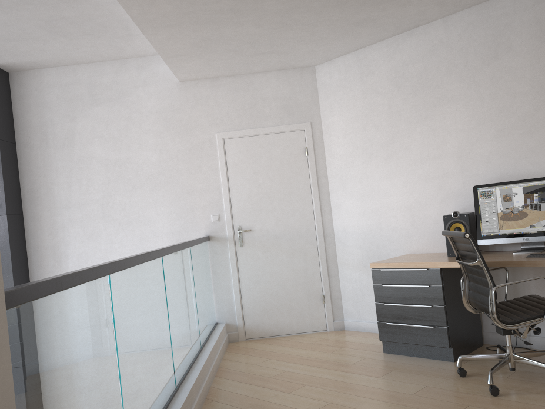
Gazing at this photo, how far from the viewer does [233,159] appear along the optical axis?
533 cm

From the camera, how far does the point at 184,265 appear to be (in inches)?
157

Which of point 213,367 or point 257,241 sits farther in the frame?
point 257,241

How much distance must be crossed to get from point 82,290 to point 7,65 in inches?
161

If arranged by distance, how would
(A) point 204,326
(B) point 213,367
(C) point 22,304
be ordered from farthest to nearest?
(A) point 204,326 > (B) point 213,367 > (C) point 22,304

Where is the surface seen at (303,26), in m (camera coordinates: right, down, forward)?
(0.24, -1.42, 4.16)

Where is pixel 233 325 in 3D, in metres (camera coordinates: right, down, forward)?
(-0.40, 1.22, 5.30)

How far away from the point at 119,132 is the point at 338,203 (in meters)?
2.36

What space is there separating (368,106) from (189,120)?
1.81 m

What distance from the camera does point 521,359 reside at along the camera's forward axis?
329 cm

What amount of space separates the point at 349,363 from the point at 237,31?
9.07ft

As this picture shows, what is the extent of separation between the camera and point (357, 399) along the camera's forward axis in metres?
3.33

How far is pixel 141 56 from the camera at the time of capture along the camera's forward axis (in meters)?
5.34

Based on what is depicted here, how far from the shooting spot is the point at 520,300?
11.6 feet

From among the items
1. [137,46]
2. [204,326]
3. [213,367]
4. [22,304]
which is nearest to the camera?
[22,304]

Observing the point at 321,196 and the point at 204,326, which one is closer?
the point at 204,326

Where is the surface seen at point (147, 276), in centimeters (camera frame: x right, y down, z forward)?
(-70, 40, 291)

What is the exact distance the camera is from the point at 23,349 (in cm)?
151

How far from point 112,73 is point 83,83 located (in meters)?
0.31

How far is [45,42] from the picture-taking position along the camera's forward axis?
468 centimetres

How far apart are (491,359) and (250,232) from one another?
2.63m

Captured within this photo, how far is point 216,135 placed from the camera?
210 inches

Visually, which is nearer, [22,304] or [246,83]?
[22,304]
